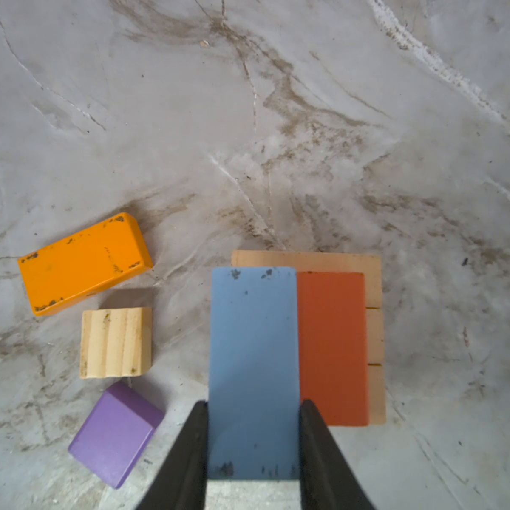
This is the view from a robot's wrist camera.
[request] Does the orange block @ (103, 256) surpass 0.07 metres in width?
[reply] No.
[request] Would a 0.06 metres slot accommodate the purple cube @ (111, 440) widthwise?
[reply] Yes.
[request] Tell me if the tan cube @ (117, 332) would slide into a 0.015 metres opening without touching the sides.
[reply] No.
[request] What's the distance from my viewpoint to the tan cube @ (117, 332)? Tell me briefly.
[reply] In camera coordinates, the tan cube @ (117, 332) has a depth of 0.137 metres.
